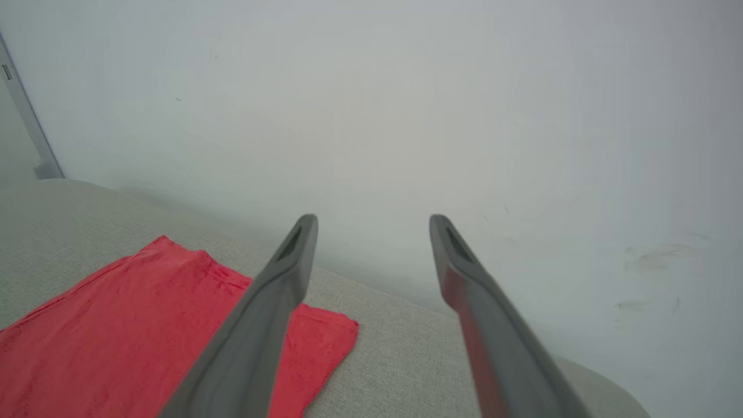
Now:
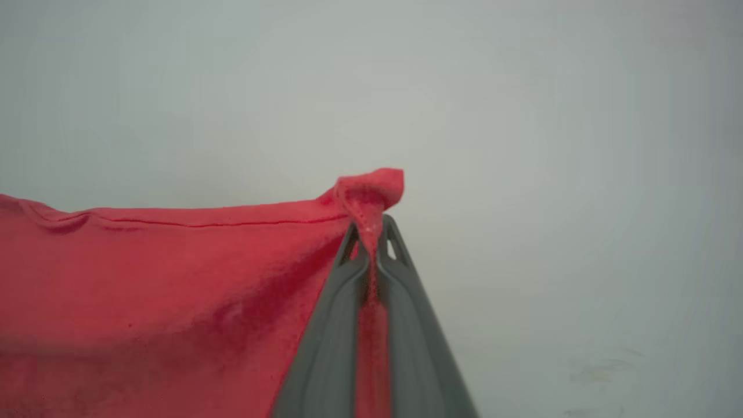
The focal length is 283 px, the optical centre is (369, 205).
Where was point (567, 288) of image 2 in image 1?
[622, 167]
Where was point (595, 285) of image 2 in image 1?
[653, 163]
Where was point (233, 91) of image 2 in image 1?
out of view
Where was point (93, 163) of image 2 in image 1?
[141, 77]
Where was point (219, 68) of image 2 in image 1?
out of view
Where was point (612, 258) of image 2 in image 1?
[674, 130]
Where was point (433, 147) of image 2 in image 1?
[484, 14]
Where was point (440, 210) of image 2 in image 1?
[488, 87]
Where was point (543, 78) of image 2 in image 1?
out of view
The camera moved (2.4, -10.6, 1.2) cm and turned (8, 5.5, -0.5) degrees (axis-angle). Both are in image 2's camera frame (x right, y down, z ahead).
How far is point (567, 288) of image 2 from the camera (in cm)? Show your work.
In image 1: (622, 167)
Lens distortion: too large to triangulate
Depth: about 37.3 cm
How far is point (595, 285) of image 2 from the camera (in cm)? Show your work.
In image 1: (653, 163)
Lens distortion: too large to triangulate
Depth: about 36.2 cm
